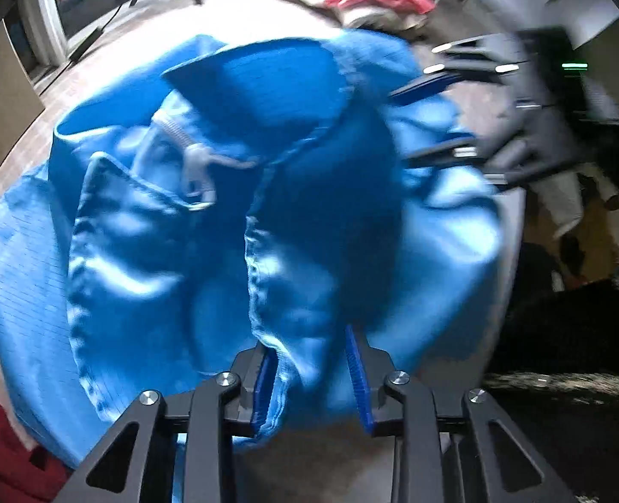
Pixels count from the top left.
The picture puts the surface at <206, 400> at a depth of 6.5 cm.
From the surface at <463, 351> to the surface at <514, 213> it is 21.5 cm.
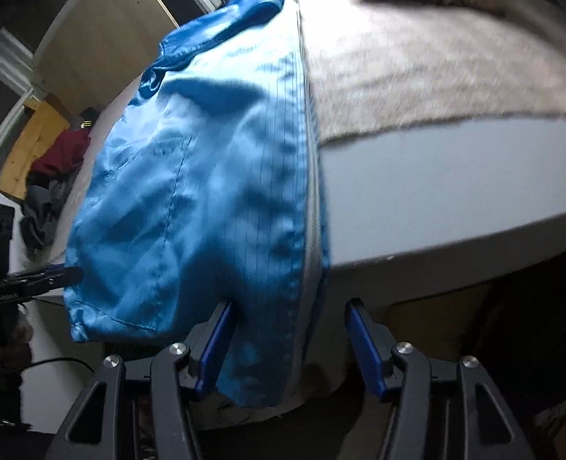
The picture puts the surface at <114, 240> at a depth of 14.9 cm.
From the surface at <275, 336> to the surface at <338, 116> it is 13.7 cm.
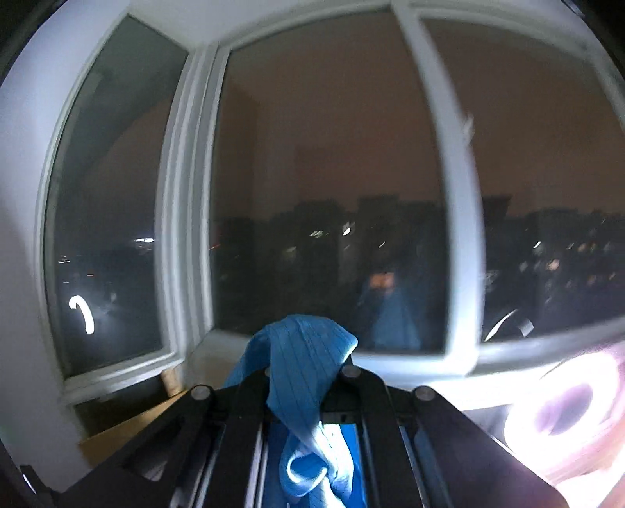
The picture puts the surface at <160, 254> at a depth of 61.3 cm.
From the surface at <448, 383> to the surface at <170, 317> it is 77.7 cm.
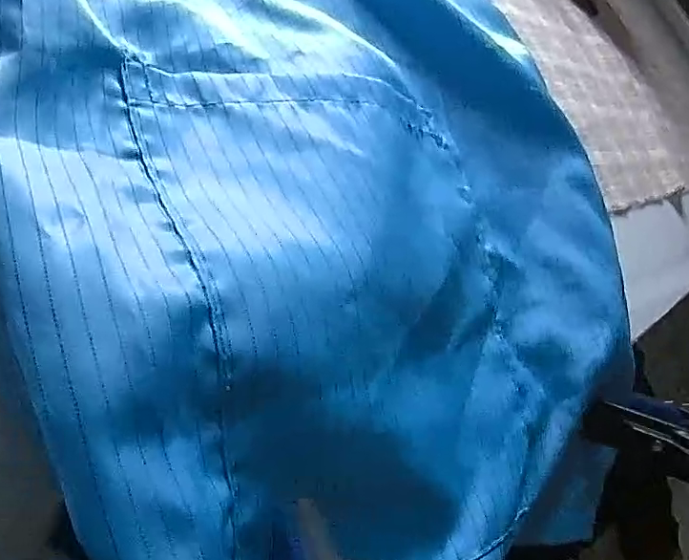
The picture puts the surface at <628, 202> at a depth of 33.1 cm.
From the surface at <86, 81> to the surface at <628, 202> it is 32.1 cm.
